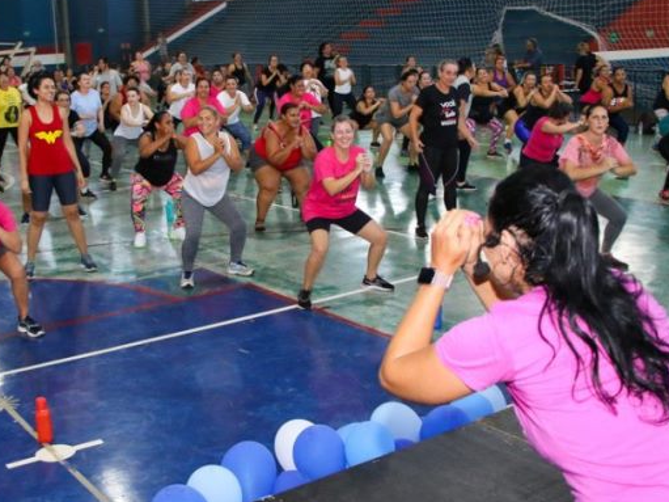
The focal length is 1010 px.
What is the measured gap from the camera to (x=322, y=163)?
26.8ft

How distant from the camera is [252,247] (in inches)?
416

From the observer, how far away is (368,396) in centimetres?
633

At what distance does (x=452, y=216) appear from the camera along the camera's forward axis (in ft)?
7.91

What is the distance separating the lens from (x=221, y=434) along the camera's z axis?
230 inches

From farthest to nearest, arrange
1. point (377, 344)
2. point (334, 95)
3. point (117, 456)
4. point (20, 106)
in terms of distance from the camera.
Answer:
point (334, 95), point (20, 106), point (377, 344), point (117, 456)

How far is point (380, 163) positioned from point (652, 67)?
29.1 ft

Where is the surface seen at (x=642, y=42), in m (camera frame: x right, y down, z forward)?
(6.69, -4.53, 22.13)

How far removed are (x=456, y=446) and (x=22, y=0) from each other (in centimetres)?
3267

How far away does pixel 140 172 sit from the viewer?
423 inches

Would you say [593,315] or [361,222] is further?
[361,222]

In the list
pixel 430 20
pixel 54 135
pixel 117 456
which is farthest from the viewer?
pixel 430 20

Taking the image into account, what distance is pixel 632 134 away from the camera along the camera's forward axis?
18769 millimetres

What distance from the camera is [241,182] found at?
14742 mm

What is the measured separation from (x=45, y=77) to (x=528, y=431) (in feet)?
25.0

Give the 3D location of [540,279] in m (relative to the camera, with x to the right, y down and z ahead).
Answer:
(0.45, 0.06, 2.23)

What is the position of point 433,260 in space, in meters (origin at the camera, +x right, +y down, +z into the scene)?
(0.24, 0.02, 2.43)

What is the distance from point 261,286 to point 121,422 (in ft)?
10.2

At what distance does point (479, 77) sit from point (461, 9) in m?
10.8

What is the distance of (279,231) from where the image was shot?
37.1 feet

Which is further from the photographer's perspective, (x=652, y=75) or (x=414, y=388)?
(x=652, y=75)

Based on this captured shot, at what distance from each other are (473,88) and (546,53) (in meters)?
9.44

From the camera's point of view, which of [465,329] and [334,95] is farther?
[334,95]
